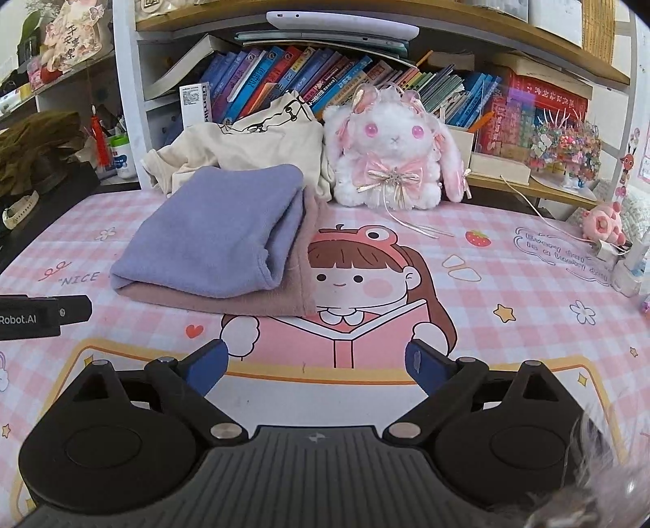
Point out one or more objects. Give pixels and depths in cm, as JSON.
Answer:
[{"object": "white plush rabbit", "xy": [390, 158], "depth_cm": 37.2}, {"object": "bookshelf", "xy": [325, 81], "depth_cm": 43.8}, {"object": "lavender garment", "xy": [215, 235], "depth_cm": 29.1}, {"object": "pink garment", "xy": [301, 280], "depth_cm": 24.7}]

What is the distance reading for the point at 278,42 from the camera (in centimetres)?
38.7

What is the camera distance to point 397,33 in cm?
31.2

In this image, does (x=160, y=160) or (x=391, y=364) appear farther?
(x=160, y=160)

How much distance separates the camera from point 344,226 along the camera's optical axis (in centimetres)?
38.4

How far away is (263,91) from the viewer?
45.4 cm

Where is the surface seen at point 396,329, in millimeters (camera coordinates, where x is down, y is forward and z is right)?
(51, 251, 71)

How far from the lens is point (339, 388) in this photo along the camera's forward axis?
20.7 centimetres

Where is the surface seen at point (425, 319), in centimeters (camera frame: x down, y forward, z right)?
(4.4, 25.8, 10.1)

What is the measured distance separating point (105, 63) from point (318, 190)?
0.628m

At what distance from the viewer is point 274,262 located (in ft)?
0.796

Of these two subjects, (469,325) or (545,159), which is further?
(545,159)

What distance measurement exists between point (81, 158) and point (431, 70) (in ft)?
2.611

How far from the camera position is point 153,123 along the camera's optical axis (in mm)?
499

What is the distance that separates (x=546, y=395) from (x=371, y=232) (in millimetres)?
321

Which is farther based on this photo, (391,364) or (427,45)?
(427,45)

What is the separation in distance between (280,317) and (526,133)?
52.5 cm

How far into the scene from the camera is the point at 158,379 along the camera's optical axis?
2.92 inches
